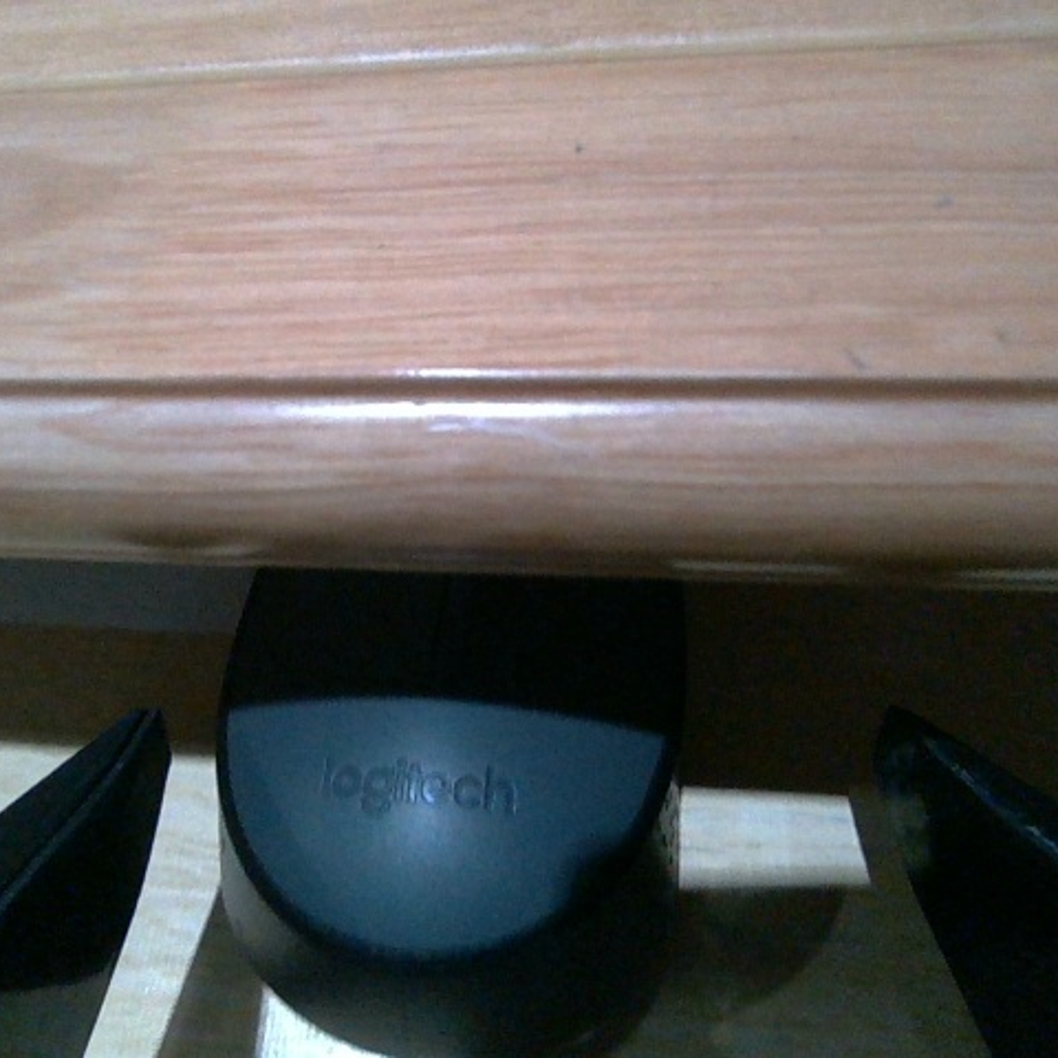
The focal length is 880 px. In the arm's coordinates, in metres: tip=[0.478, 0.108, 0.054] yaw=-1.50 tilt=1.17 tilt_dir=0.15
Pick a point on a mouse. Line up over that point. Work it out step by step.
Mouse: pixel (448, 814)
Going straight down, the gripper lands at: (497, 736)
Gap right in the picture ~ -0.006 m
Gap up in the picture ~ -0.009 m
Picture right, in the arm's axes = (cos(yaw), sin(yaw)) = (cos(-1.50), sin(-1.50)) = (0.071, -0.997)
Picture up, in the arm's axes = (-sin(yaw), cos(yaw)) = (0.997, 0.071)
Move = gap right * picture right + gap up * picture up = -0.006 * (0.071, -0.997) + (-0.009) * (0.997, 0.071) = (-0.009, 0.005) m
New position = tip + move = (0.478, 0.108) + (-0.009, 0.005) = (0.469, 0.113) m
Length of the move = sqrt((-0.009)**2 + 0.005**2) = 0.010 m
Lined up already (within 0.02 m)? 0.010 < 0.02, so yes
